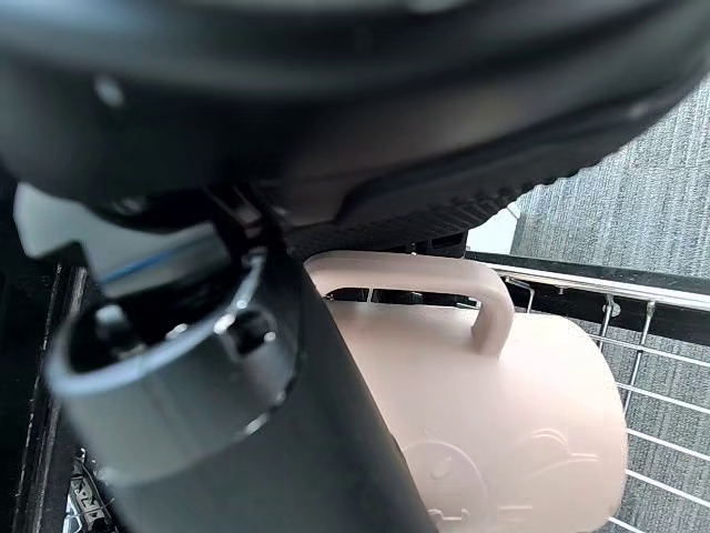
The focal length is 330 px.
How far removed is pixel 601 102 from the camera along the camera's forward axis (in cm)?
5.1

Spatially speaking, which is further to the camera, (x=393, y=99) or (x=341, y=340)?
(x=341, y=340)

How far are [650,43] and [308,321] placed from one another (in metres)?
0.067

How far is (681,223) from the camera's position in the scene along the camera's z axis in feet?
1.754

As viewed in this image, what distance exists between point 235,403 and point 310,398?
13 millimetres

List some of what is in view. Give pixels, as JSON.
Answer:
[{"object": "mug", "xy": [499, 412]}]

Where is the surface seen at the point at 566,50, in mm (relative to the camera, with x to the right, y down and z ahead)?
(28, -30, 45)

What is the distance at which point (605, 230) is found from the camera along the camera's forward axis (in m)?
0.592

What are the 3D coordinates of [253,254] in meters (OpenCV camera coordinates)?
(-0.018, -0.004, 0.061)

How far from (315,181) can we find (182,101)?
21 mm

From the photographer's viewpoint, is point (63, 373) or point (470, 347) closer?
point (63, 373)

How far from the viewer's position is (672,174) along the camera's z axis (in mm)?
545

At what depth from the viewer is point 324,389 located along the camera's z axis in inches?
2.55

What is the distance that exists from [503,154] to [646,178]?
2.312ft

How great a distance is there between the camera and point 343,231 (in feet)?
0.246

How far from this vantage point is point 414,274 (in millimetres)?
101

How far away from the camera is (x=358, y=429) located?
2.75 inches

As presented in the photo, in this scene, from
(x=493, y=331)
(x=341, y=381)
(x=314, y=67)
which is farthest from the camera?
(x=493, y=331)
